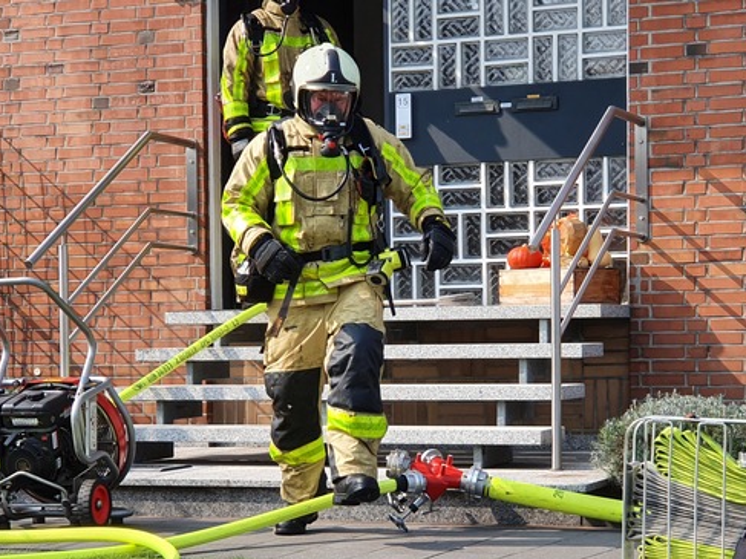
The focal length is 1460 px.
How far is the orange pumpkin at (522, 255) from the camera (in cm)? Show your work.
Opposite edges: (506, 257), (542, 257)
Real size ≈ 23.9 cm
Size in the image = 542 − 506 = 36 px
Distance = focal length × real size / size in the image = 1460 × 23.9 / 36 = 969.3 cm
